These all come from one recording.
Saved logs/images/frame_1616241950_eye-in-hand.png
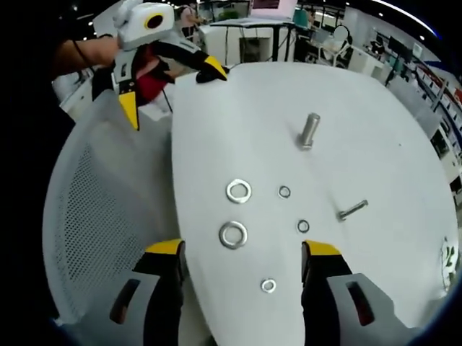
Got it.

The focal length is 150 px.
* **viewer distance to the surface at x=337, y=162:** 0.227 m
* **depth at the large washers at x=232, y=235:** 0.182 m
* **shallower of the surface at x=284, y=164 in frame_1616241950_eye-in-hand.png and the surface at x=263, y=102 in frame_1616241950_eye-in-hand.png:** the surface at x=284, y=164 in frame_1616241950_eye-in-hand.png
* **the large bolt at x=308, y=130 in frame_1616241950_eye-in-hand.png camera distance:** 0.209 m
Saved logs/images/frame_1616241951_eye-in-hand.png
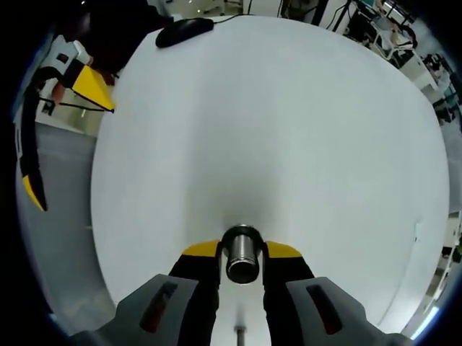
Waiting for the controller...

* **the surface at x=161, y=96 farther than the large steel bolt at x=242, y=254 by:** 0.077 m
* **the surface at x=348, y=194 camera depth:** 0.138 m
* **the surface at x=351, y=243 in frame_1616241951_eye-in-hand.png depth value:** 0.130 m
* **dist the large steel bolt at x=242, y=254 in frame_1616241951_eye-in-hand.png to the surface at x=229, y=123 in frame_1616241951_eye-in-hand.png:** 0.124 m
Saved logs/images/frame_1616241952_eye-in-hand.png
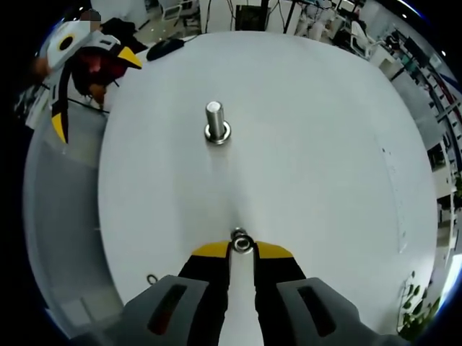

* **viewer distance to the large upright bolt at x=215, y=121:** 0.161 m
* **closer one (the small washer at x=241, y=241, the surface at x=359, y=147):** the small washer at x=241, y=241
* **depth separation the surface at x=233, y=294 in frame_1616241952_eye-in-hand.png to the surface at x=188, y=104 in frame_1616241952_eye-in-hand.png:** 0.073 m
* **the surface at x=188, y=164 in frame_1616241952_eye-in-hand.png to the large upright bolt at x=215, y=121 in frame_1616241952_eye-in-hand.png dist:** 0.072 m
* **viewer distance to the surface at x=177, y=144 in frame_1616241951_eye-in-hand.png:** 0.151 m
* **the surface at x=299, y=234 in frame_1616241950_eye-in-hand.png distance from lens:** 0.177 m
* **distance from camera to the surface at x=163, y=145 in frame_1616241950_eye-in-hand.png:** 0.265 m
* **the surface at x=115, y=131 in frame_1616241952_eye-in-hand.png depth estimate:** 0.212 m
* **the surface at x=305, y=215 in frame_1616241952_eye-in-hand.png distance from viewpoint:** 0.187 m
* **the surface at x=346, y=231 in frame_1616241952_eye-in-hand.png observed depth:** 0.181 m
